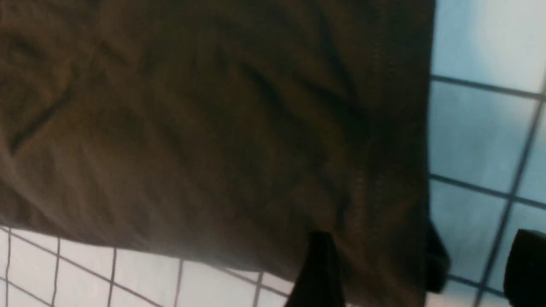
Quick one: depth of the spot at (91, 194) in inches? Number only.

8.7

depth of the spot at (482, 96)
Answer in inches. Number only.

5.8

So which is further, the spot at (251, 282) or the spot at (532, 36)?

spot at (251, 282)

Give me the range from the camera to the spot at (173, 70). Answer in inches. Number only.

7.9

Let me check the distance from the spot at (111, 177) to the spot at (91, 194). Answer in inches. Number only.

0.8

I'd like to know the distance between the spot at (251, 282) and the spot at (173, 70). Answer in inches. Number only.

4.6

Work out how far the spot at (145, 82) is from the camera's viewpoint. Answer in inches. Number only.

8.2

